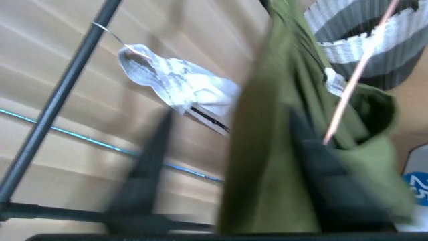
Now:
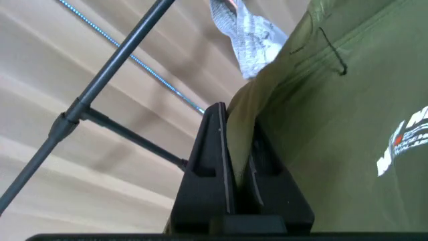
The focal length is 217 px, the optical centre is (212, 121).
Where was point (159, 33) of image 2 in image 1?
[79, 96]
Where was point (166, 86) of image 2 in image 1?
[101, 146]
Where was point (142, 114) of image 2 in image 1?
[82, 183]
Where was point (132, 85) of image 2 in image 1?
[61, 157]
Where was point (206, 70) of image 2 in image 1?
[139, 117]
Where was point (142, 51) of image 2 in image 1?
[64, 120]
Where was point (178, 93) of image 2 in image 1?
[117, 149]
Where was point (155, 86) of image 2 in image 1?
[89, 149]
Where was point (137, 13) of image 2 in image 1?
[47, 84]
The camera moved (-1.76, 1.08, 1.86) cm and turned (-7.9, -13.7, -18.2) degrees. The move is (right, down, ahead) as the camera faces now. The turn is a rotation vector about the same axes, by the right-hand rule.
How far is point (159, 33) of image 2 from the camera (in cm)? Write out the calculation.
Same point in image 1: (79, 96)
Lens distortion: small
With the camera's turn undone = (79, 96) rotated by (7.9, 13.7, 18.2) degrees = (156, 39)
Shift in y = 39 − 33 = 6 px, too small to triangulate
Depth ≈ 58.1 cm
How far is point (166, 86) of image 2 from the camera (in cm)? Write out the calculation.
Same point in image 1: (101, 146)
Lens distortion: small
With the camera's turn undone = (101, 146) rotated by (7.9, 13.7, 18.2) degrees = (162, 90)
Shift in x = 162 − 166 = -4 px, too small to triangulate
Depth ≈ 67.8 cm
